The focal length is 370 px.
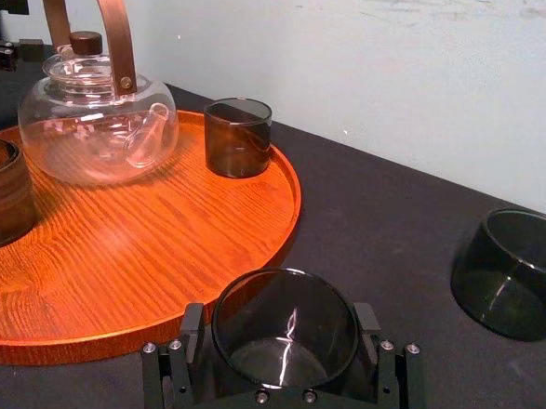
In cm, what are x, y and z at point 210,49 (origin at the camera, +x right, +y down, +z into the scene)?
(-9.1, -22.6, 53.2)

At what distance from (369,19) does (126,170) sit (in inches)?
11.55

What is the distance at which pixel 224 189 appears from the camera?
350 mm

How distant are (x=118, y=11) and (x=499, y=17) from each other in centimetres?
32.2

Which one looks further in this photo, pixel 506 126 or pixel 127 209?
pixel 506 126

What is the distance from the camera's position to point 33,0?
0.742 m

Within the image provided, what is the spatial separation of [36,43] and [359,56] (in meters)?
0.322

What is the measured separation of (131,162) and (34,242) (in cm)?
9.9

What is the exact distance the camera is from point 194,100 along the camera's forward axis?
0.553 m

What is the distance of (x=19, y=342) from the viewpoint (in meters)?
0.187

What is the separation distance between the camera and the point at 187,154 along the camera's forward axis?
15.81 inches

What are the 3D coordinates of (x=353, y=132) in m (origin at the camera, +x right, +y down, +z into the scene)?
(0.101, -0.090, 0.459)

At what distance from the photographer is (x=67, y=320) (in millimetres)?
218

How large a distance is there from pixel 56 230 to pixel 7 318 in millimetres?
84

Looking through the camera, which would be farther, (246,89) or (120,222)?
(246,89)

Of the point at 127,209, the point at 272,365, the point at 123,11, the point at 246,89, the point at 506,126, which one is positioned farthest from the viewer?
the point at 246,89

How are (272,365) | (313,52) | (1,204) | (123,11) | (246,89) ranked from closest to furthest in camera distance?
(272,365), (1,204), (123,11), (313,52), (246,89)

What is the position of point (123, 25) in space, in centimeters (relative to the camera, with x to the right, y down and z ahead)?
(-11.3, -13.6, 27.3)

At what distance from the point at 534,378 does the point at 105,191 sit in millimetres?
347

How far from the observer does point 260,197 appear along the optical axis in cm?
34.2

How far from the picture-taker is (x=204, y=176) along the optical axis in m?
0.367

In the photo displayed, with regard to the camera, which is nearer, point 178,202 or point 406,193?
point 178,202

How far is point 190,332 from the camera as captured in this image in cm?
15.7
